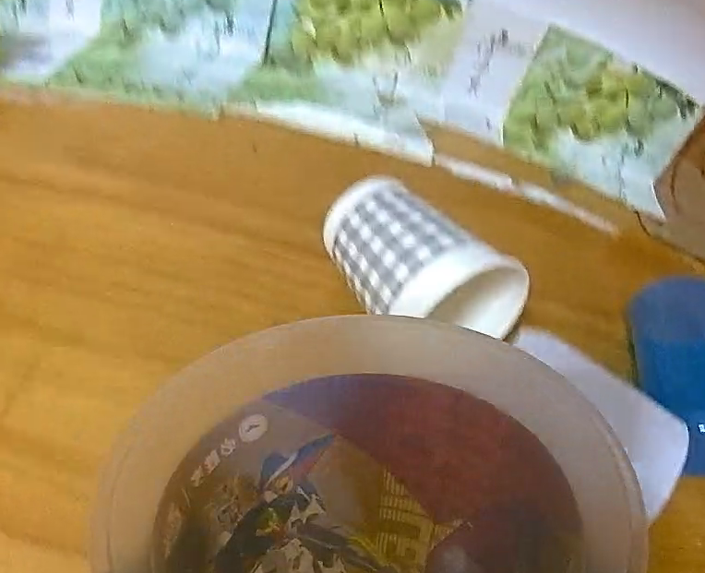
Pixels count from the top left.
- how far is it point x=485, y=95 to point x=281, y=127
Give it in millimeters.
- 178 millimeters
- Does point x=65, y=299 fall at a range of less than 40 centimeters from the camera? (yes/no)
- yes
